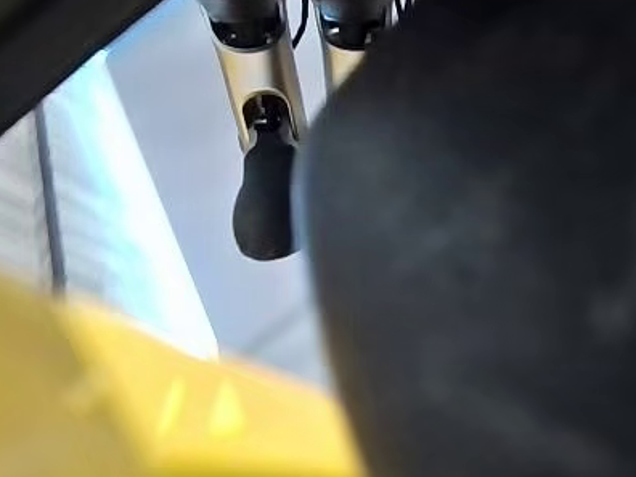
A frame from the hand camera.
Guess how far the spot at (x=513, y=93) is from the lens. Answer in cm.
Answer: 5.2cm
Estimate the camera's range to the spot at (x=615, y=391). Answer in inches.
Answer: 1.8in
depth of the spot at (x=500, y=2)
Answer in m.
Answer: 0.053m
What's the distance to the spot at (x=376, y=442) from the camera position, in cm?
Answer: 6.5cm
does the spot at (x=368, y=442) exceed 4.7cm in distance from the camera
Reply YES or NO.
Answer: YES
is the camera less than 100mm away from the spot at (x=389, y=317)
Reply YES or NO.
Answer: YES
